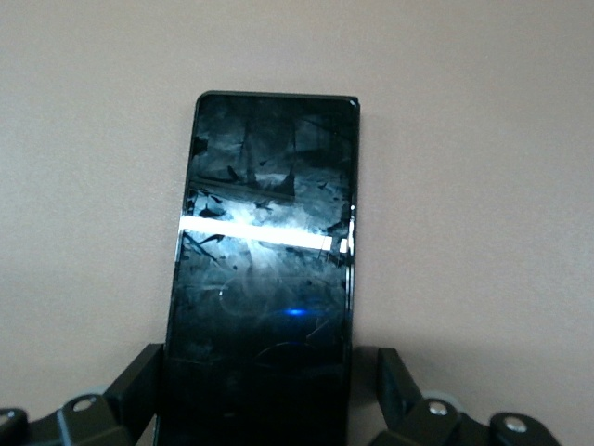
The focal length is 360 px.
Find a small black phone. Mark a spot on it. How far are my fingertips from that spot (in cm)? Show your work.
Where the fingertips would meet: at (275, 355), depth ≈ 16.4 cm
Small black phone: at (256, 362), depth ≈ 13.9 cm
Forward = object depth - fingertip depth = 13.9 - 16.4 = -2.5 cm
Right of the fingertips ≈ -0.6 cm
Down from the fingertips ≈ -0.6 cm
Distance = √(forward² + right² + down²) = √((-2.5)² + (-0.6)² + (-0.6)²) = 2.6 cm
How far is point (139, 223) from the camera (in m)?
0.163
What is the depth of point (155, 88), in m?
0.175
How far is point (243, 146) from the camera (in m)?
0.155
